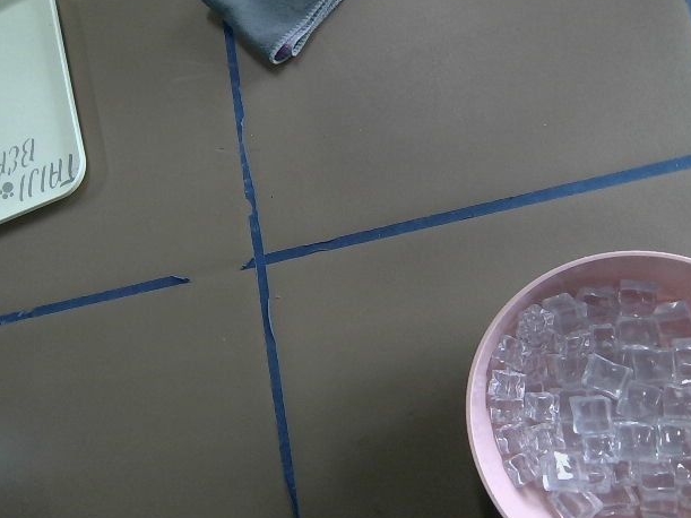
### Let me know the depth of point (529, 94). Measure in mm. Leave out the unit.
448

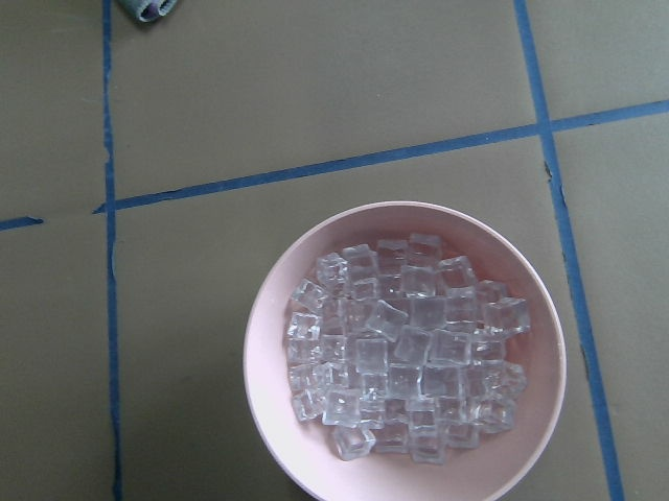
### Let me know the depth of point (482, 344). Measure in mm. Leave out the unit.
340

